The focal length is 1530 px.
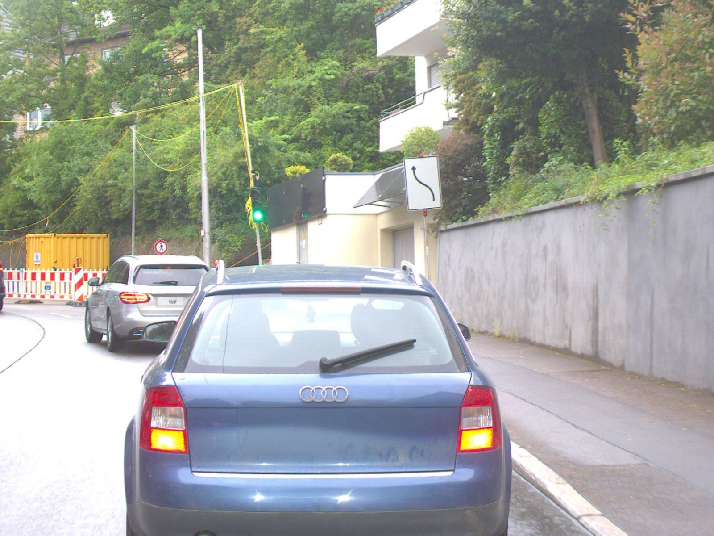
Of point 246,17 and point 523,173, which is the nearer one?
point 523,173

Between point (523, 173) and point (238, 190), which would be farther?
point (238, 190)

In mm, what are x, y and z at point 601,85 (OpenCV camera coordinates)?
(3576, -2650, 22386)

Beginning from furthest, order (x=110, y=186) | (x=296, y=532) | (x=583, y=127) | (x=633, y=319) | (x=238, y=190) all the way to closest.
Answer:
(x=110, y=186)
(x=238, y=190)
(x=583, y=127)
(x=633, y=319)
(x=296, y=532)

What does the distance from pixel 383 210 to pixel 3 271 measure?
10517 millimetres

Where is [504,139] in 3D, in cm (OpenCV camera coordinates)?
(251, -218, 2599)

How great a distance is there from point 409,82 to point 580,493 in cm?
4150

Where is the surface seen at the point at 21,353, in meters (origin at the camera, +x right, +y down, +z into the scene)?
(-4.89, 1.24, 22.27)

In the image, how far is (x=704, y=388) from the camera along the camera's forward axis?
1437 centimetres

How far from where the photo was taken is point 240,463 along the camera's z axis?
6.01 metres

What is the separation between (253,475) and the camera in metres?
5.99

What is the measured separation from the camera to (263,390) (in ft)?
19.9

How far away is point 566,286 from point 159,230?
36.2 meters

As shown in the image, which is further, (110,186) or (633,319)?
(110,186)

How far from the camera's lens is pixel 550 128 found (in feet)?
81.3

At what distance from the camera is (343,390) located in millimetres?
6052

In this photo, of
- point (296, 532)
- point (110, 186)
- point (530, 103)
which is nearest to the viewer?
point (296, 532)

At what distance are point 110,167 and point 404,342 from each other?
4973cm

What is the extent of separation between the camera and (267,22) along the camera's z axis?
54973 mm

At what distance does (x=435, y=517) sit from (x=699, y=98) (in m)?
12.1

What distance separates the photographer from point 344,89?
5015cm

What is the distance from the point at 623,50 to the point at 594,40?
65 centimetres

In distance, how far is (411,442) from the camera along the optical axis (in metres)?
6.00
